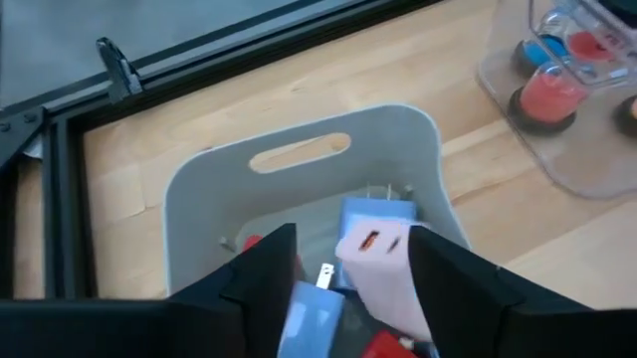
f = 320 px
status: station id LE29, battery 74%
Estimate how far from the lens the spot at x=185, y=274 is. That's 0.149 metres.
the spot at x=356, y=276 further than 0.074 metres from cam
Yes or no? yes
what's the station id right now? the station id is LE29.
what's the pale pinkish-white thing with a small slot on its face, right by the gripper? it looks like a usb wall charger.
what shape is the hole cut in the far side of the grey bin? it's a long oval with rounded ends.
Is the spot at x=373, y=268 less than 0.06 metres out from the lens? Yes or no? no
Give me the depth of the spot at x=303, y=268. 0.209 metres.
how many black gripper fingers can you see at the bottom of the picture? there are two gripper fingers.
